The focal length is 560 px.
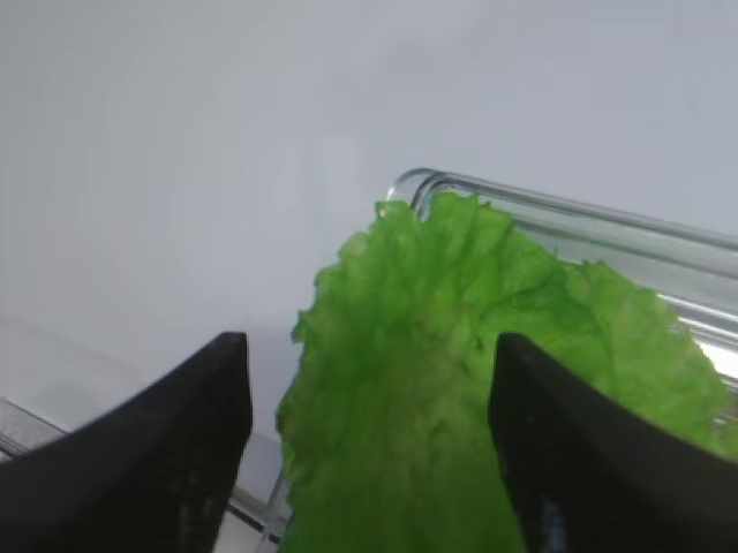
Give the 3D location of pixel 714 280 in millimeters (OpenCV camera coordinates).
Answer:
(113, 7, 187)

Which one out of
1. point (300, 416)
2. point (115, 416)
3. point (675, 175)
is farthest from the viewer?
point (675, 175)

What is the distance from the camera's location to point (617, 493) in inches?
2.57

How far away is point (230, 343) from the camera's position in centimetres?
11.0

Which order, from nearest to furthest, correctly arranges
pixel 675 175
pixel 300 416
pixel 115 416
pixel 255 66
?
pixel 115 416
pixel 300 416
pixel 675 175
pixel 255 66

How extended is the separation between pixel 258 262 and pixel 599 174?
157 millimetres

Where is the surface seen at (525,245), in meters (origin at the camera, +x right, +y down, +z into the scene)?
(0.046, -0.004, 0.169)

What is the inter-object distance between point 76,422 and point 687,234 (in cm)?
29.9

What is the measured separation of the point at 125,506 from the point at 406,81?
9.16 inches

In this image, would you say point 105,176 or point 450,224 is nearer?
point 450,224

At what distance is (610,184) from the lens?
213 millimetres

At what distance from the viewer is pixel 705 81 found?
20.8 centimetres

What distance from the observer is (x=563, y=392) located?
9.1cm

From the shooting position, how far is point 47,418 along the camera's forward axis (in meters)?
0.31

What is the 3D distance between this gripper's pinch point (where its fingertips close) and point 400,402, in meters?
0.03

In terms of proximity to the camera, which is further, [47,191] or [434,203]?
[47,191]

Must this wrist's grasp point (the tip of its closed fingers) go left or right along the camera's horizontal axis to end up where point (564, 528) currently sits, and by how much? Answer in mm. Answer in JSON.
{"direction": "right", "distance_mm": 28}

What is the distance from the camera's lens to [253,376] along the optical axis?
0.854 ft

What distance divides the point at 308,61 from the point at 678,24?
0.554 ft

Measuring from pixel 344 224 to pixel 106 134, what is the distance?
7.26 inches

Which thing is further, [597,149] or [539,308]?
[597,149]

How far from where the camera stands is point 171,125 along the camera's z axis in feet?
1.07

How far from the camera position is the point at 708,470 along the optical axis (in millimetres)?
67

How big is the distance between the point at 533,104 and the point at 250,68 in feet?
0.52

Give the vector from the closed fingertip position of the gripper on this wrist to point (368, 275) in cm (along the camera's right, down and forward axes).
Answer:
(-0.1, -2.1, 2.1)

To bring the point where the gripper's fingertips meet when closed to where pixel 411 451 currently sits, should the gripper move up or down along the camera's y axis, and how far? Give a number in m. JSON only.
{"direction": "down", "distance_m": 0.028}

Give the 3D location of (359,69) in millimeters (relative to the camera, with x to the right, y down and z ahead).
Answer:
(-6, -93, 277)
